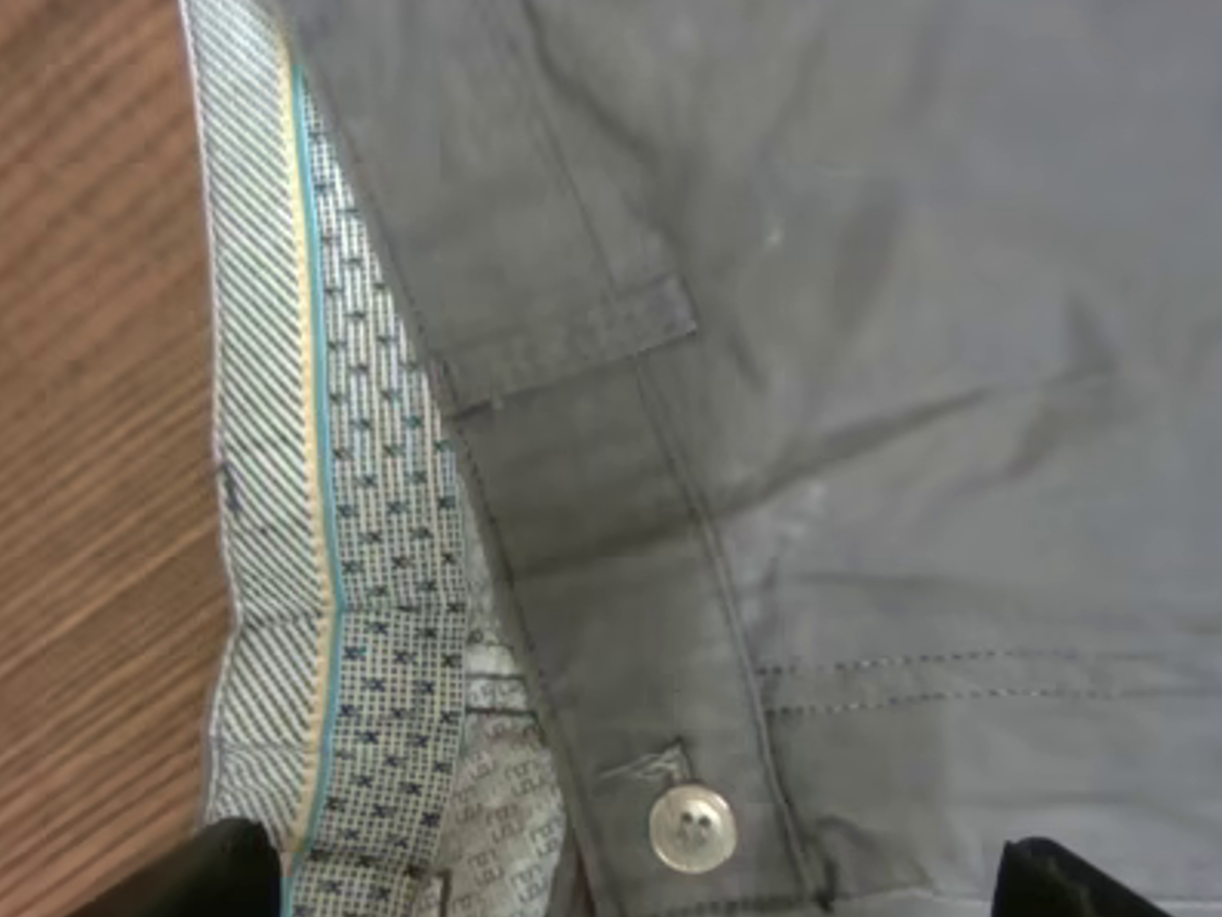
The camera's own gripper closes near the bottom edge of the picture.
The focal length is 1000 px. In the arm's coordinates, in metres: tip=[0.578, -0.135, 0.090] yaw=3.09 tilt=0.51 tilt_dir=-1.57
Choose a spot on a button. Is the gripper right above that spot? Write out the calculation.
Button: pixel (694, 829)
Going straight down, the gripper lands at: (648, 732)
Gap right in the image ≈ 0.009 m
Gap up in the image ≈ -0.018 m
Image right, in the arm's axes = (cos(yaw), sin(yaw)) = (cos(3.09), sin(3.09)) = (-0.999, 0.052)
Image up, in the arm's axes = (-sin(yaw), cos(yaw)) = (-0.052, -0.999)
Move = gap right × image right + gap up × image up = 0.009 × (-0.999, 0.052) + (-0.018) × (-0.052, -0.999) = (-0.008, 0.018) m
New position = tip + move = (0.578, -0.135) + (-0.008, 0.018) = (0.570, -0.117) m
Length of the move = √((-0.008)² + 0.018²) = 0.01970 m
Lined up (within 0.02 m)? 0.01970 < 0.02, so yes
